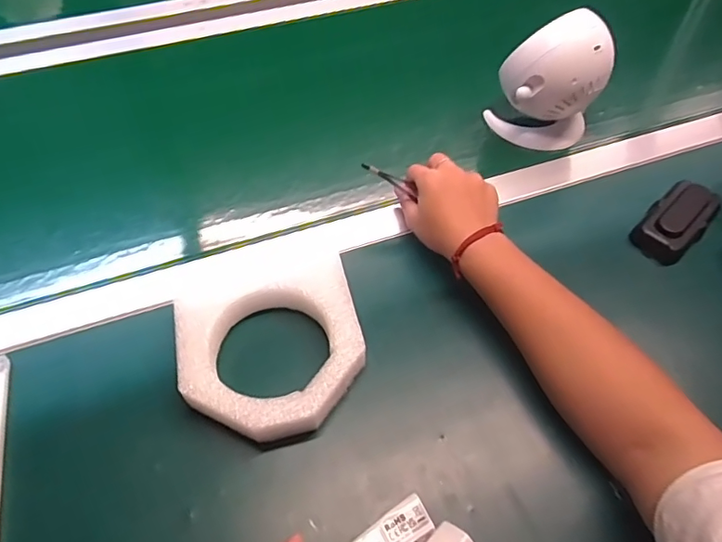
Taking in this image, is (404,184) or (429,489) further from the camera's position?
(404,184)

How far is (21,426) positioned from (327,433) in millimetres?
243

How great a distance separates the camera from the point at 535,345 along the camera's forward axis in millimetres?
418

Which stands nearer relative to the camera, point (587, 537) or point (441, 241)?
point (587, 537)

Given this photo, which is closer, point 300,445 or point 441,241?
point 300,445

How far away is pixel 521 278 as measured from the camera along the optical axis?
0.430m

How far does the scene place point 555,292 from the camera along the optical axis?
1.389 ft

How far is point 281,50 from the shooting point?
0.761 metres

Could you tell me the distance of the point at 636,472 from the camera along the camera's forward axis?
353mm

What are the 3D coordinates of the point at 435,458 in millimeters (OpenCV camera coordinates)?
(58, 145, 401)

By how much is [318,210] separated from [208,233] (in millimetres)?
116

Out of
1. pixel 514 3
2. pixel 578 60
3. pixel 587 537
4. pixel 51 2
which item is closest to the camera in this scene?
pixel 587 537

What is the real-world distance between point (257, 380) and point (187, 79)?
532 millimetres

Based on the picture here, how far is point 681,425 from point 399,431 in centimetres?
19.9

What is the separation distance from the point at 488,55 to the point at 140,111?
49.9 centimetres

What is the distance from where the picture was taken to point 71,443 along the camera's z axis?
0.411 metres

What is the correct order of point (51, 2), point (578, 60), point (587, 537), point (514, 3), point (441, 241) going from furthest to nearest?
point (51, 2), point (514, 3), point (578, 60), point (441, 241), point (587, 537)

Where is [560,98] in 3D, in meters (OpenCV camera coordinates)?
(0.209, -0.180, 0.542)

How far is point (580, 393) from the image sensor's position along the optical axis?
391mm

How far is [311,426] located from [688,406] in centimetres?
26.7

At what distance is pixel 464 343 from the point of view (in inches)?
17.71

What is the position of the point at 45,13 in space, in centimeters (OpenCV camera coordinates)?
(-58.9, -48.0, 96.5)

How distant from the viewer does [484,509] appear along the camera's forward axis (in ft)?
1.248
